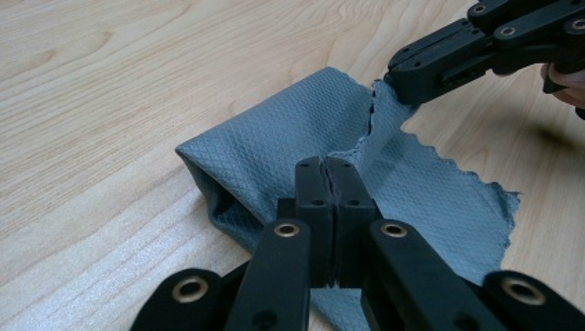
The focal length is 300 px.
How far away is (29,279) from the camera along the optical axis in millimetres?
107

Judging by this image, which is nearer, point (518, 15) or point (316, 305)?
point (316, 305)

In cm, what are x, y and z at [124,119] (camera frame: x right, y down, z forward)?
(-8.7, -2.4, 15.5)

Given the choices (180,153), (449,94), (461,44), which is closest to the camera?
(180,153)

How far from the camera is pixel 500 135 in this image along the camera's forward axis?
20.6 centimetres

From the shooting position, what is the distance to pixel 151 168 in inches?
5.56

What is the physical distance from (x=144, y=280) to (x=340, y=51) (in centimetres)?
19.6

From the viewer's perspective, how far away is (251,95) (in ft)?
0.595

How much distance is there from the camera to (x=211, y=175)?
9.9cm

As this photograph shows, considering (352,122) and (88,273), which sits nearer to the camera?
(88,273)

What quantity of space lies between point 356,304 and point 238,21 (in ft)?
0.685

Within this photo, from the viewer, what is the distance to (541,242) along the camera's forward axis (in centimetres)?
16.1

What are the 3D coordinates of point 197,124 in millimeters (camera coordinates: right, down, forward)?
(-50, -22, 161)

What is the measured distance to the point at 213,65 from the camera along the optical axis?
191 millimetres

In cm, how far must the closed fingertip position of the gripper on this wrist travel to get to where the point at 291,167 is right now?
1.2

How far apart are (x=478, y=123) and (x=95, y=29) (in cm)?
26.4

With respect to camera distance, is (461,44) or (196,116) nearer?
(461,44)

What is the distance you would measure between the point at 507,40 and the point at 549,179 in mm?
124

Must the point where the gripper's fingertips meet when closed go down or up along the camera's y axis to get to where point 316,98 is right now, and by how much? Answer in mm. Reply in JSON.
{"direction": "up", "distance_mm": 40}

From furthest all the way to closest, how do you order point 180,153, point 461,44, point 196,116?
point 196,116, point 461,44, point 180,153

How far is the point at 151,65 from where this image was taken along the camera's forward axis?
0.181m

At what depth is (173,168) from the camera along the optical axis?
0.471 ft

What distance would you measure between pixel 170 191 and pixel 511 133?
8.92 inches

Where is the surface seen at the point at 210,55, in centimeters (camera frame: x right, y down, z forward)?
(-5.3, -7.2, 19.6)

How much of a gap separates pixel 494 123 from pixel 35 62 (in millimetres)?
294

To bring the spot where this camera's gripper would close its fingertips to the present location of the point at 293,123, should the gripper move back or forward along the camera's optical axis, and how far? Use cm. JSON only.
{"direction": "forward", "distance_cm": 1.9}

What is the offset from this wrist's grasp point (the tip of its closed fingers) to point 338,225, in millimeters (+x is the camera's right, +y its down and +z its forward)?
(1, 8, -38)
